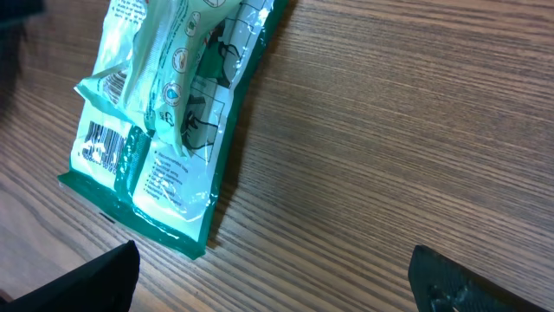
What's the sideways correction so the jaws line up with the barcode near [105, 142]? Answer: left 13.0cm
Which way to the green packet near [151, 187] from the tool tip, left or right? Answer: left
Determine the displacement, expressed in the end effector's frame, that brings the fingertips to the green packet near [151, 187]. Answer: left 8.9cm, down 3.4cm, forward 10.2cm
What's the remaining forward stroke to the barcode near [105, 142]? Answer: 12.5cm
